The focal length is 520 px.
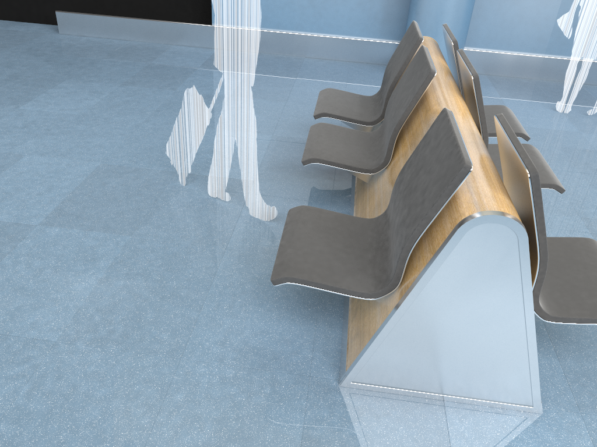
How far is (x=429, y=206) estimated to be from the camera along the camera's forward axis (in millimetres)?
1578

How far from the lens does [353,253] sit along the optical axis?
1947 millimetres

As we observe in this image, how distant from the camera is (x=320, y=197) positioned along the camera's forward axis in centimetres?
308

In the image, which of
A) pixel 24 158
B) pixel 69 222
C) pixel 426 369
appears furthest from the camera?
pixel 24 158

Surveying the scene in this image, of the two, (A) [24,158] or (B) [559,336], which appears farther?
(A) [24,158]

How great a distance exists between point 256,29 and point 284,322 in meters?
1.30

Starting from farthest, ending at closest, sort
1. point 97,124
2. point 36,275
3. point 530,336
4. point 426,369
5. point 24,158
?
point 97,124 → point 24,158 → point 36,275 → point 426,369 → point 530,336

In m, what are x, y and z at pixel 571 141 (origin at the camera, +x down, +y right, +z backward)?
(-0.65, 2.16, -4.10)

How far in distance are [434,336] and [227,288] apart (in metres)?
0.98

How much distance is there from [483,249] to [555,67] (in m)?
4.83

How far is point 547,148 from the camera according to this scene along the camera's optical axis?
395 cm

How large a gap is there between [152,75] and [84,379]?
3.61m

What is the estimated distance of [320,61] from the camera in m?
5.62

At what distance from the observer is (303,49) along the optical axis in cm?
567

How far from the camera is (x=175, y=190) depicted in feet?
9.97

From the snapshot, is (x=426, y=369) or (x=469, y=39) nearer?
(x=426, y=369)

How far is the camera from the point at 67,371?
1875mm

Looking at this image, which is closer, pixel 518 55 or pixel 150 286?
pixel 150 286

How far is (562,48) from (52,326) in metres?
5.48

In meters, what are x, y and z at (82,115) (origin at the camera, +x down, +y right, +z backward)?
(-0.82, -1.63, -3.91)

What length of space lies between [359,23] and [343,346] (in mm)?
4354

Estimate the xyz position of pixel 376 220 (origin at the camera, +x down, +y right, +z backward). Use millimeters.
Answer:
(-11, 324, -2138)

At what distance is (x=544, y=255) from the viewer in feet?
5.26
